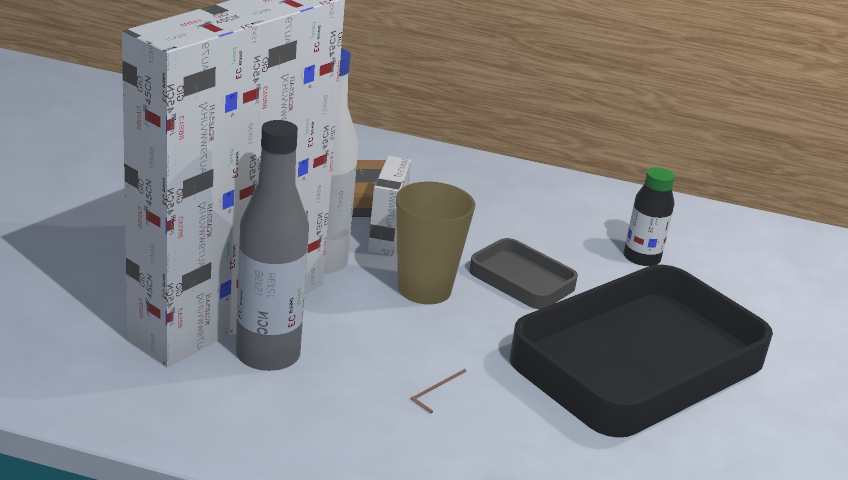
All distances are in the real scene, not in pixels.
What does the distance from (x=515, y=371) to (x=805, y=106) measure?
722 mm

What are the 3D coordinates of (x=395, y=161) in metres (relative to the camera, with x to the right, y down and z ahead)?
(-0.031, -0.084, 1.353)

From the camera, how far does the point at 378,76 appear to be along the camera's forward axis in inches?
71.93

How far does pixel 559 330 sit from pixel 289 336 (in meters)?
0.277

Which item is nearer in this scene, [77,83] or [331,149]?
[331,149]

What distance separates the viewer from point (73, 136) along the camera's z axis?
1.494m

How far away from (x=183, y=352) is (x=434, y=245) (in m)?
0.260

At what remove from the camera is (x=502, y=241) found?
1358 mm

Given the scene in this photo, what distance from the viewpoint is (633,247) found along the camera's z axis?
137.3 cm

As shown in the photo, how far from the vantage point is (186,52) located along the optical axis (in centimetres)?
99.6

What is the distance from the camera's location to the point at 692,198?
1.525m

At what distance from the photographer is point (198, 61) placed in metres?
1.010

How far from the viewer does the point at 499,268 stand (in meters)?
1.335

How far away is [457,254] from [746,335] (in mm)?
300

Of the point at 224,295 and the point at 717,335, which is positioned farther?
the point at 717,335

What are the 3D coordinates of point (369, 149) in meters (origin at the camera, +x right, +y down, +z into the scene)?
(-0.067, -0.111, 1.546)

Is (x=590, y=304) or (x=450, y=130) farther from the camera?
(x=450, y=130)

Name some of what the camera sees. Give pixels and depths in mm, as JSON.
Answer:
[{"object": "hex key", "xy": [433, 387], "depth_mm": 1148}, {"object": "box", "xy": [386, 205], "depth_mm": 1309}]
